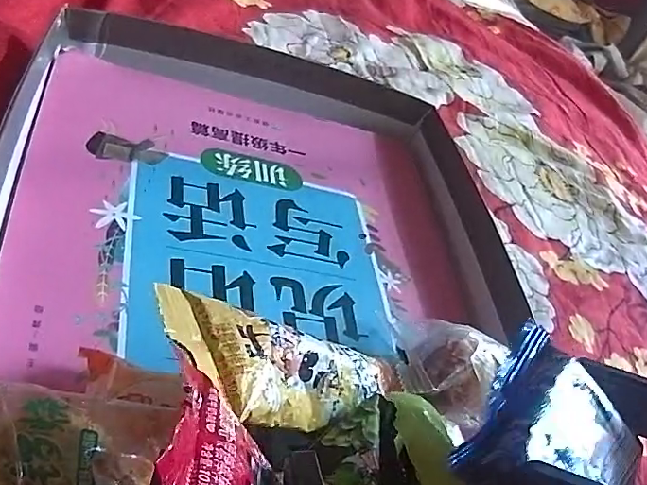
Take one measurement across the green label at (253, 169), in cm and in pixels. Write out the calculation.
Physical span ≈ 5.1 cm
Endpoints: (199, 158), (301, 180)
Span in the image = √((301 − 199)² + (180 − 158)²) = 104 px
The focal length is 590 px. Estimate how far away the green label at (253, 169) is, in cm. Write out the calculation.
Depth = focal length × physical span / span in the image = 590 × 5.1 / 104 = 28.9 cm
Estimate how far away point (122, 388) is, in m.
0.161
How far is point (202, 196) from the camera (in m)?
0.252
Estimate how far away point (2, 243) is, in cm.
20.2
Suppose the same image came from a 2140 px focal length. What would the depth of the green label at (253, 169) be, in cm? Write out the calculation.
Depth = focal length × physical span / span in the image = 2140 × 5.1 / 104 = 104.9 cm
